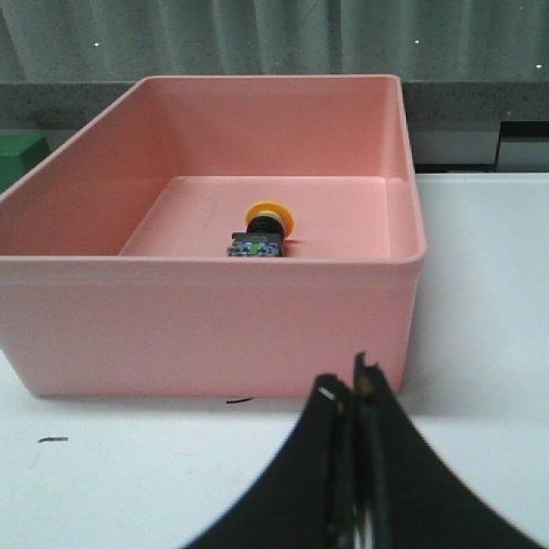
Operator: Is the target, the pink bin at (113, 292), left or right of where the fingers are?
Robot: left
Operator: How far forward of the tool tip is the pink bin at (113, 292), along the tool axis, in mm? Digits only.
Robot: 156
